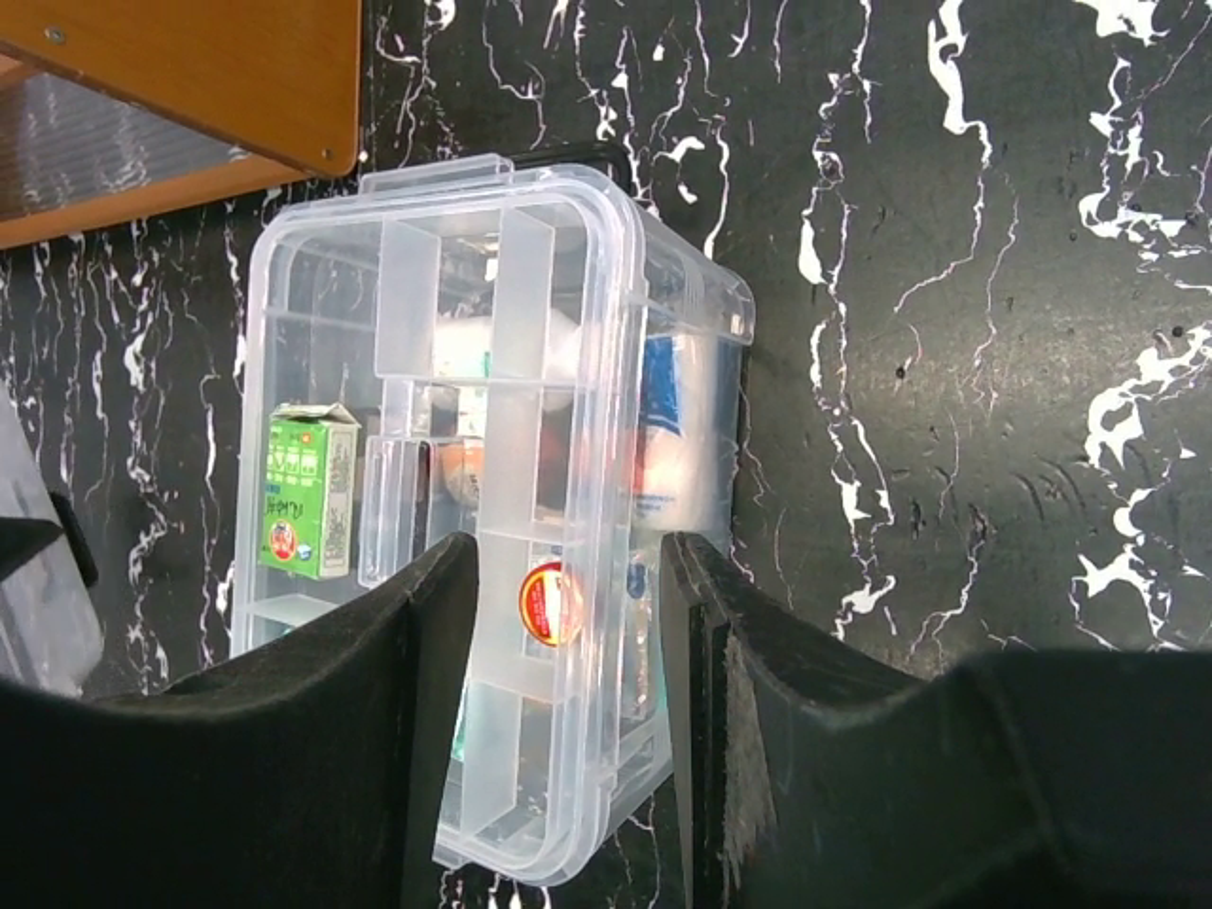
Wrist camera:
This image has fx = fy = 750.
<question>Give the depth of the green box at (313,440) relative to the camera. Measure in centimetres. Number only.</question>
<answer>26.6</answer>
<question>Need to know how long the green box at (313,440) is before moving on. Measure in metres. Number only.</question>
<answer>0.062</answer>
